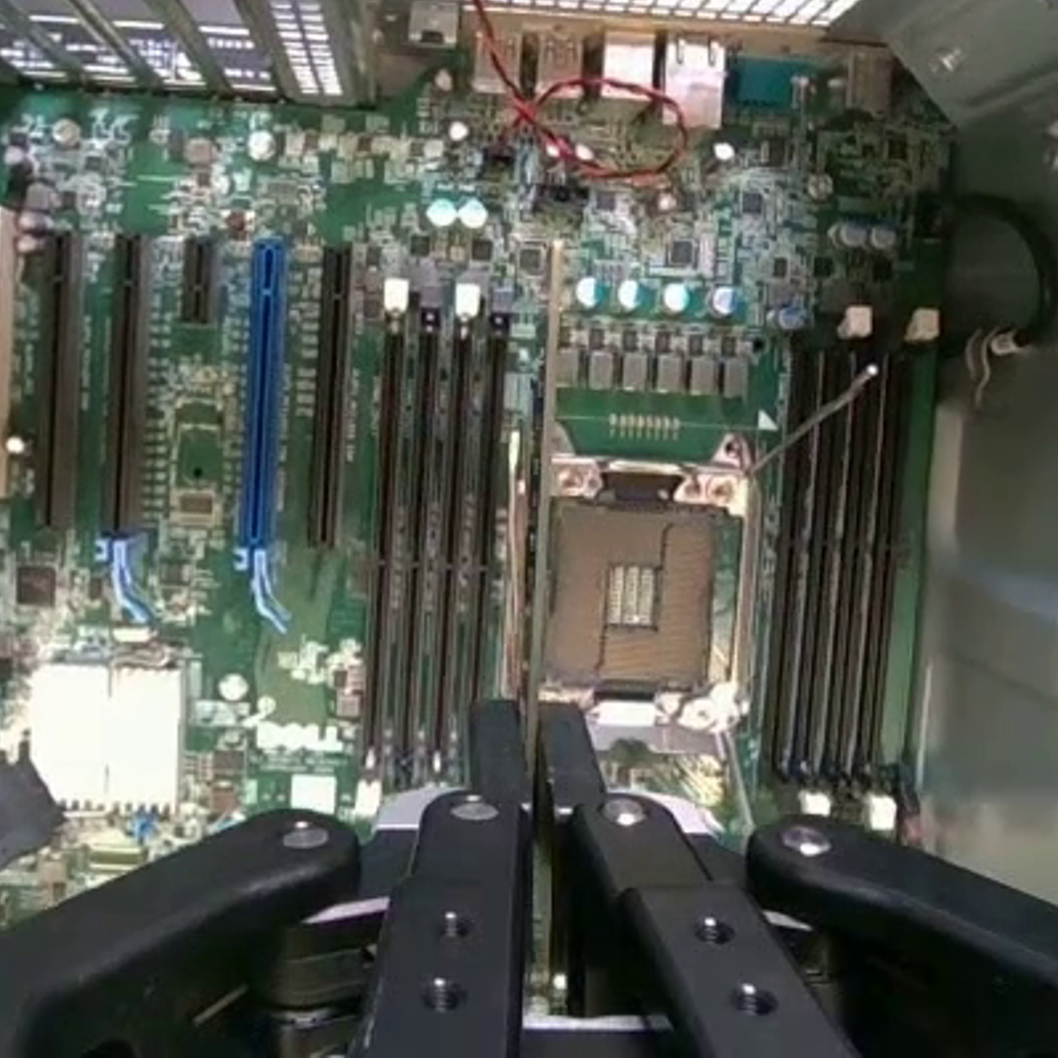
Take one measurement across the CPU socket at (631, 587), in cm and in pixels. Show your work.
True span ~ 5.4 cm
Endpoints: (626, 680), (636, 508)
Span in pixels = sqrt((636 - 626)**2 + (680 - 508)**2) = 172 px
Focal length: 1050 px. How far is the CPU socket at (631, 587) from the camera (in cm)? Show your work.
Depth = focal length * true span / span in pixels = 1050 * 5.4 / 172 = 33.0 cm
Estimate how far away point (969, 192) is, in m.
0.310
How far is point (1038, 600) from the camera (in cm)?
27.2
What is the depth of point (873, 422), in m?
0.321
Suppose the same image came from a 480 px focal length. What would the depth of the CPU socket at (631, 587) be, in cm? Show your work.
Depth = focal length * true span / span in pixels = 480 * 5.4 / 172 = 15.1 cm
